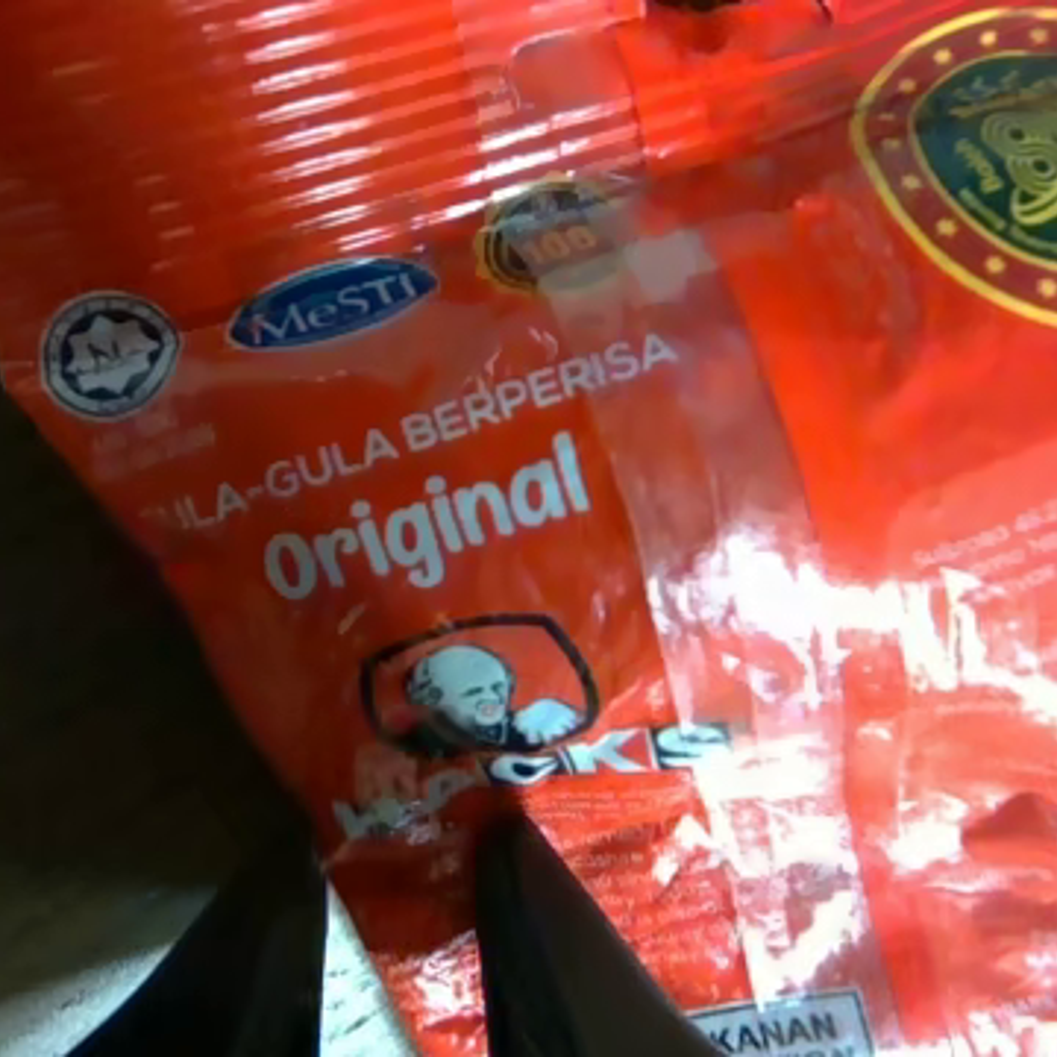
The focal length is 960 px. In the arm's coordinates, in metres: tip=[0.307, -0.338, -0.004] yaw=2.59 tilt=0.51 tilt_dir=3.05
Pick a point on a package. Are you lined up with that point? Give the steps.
Package: at (620, 350)
Spot straight below the gripper: (380, 867)
Gap right in the image ≈ 0.013 m
Gap up in the image ≈ 0.051 m
Image right, in the arm's axes = (cos(yaw), sin(yaw)) = (cos(2.59), sin(2.59)) = (-0.852, 0.524)
Image up, in the arm's axes = (-sin(yaw), cos(yaw)) = (-0.524, -0.852)
Move = gap right × image right + gap up × image up = 0.013 × (-0.852, 0.524) + 0.051 × (-0.524, -0.852) = (-0.038, -0.037) m
New position = tip + move = (0.307, -0.338) + (-0.038, -0.037) = (0.269, -0.375) m
Length of the move = √((-0.038)² + (-0.037)²) = 0.053 m
Lined up (within 0.02 m)? 0.053 ≥ 0.02, so no
